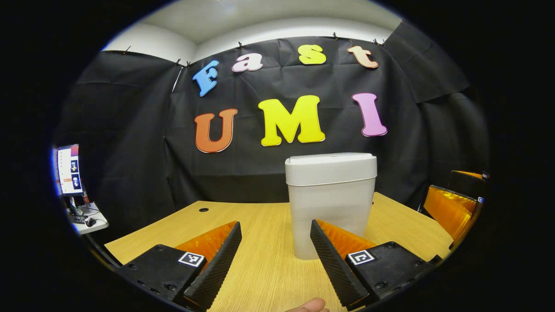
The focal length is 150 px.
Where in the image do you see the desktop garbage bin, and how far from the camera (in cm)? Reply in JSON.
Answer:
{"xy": [330, 202], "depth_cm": 24.1}

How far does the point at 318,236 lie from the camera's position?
0.114 meters

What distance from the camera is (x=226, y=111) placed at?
0.782 metres

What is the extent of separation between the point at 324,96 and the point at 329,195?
686mm

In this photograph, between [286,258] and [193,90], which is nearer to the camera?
[286,258]

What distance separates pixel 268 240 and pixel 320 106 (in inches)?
29.01

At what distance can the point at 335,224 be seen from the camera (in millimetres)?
245

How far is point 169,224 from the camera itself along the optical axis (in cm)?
41.7

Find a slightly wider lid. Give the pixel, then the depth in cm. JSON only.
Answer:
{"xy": [330, 167], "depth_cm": 23.4}

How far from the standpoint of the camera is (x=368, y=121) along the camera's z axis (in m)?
0.666

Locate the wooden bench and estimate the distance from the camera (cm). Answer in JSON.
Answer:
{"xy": [265, 264], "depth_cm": 26.0}

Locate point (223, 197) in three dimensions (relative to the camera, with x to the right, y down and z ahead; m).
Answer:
(-0.307, 0.261, 0.755)

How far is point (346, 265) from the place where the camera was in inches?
2.31

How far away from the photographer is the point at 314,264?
0.799ft

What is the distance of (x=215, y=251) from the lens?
0.079 metres

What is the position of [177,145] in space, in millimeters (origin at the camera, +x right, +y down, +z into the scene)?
(-615, -79, 755)

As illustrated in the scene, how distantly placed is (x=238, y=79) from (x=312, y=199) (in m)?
0.900

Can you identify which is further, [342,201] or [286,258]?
[286,258]

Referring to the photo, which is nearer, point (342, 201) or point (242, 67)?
point (342, 201)

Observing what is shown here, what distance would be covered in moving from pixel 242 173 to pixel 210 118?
1.372 ft
